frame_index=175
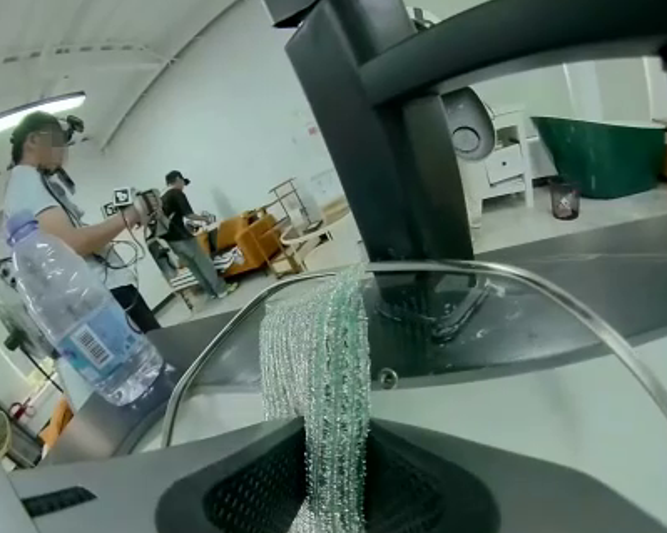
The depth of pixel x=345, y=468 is 0.078 m.
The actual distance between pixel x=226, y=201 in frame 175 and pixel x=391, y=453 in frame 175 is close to 3.235 m.
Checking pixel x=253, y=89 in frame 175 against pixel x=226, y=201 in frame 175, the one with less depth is pixel x=253, y=89 in frame 175.
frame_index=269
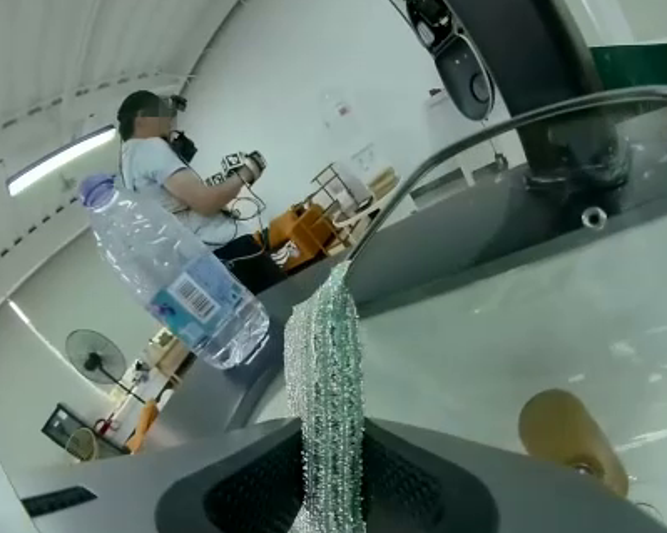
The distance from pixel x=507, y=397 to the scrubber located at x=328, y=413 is 0.097 m.
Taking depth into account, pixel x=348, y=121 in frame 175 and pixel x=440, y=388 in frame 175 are 0.126 m apart.
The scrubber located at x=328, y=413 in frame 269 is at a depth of 0.085 m.
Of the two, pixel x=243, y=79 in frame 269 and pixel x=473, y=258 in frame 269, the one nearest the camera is pixel x=473, y=258 in frame 269.
